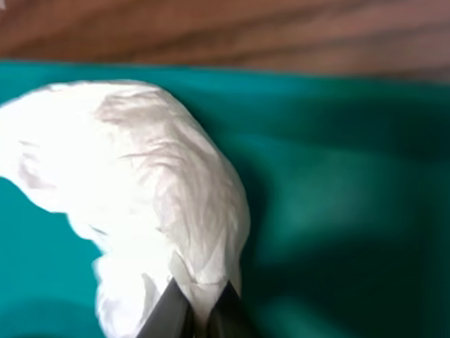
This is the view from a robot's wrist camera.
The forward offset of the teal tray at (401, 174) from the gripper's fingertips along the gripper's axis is 1.1 cm.
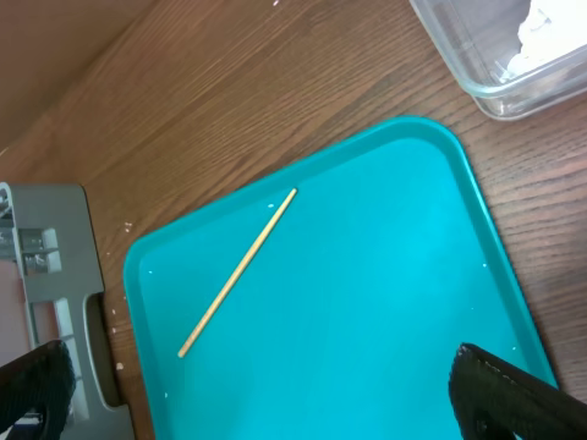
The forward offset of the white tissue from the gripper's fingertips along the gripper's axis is 20.0 cm.
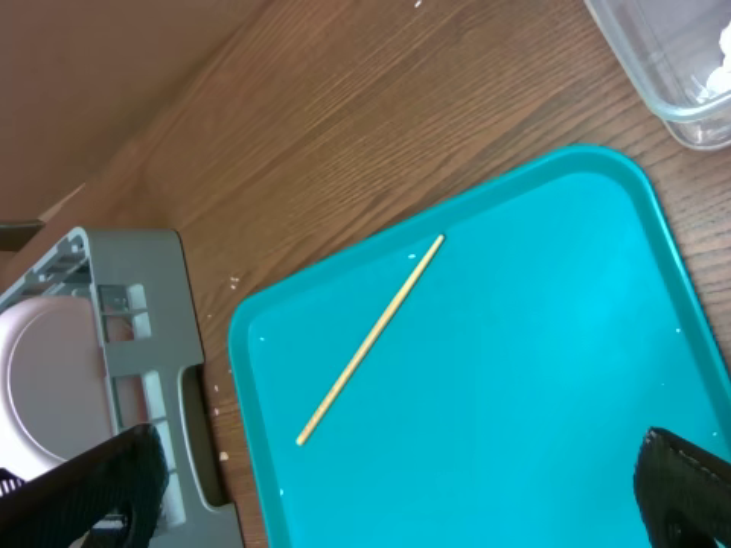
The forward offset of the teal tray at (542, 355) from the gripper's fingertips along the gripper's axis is 21.4 cm.
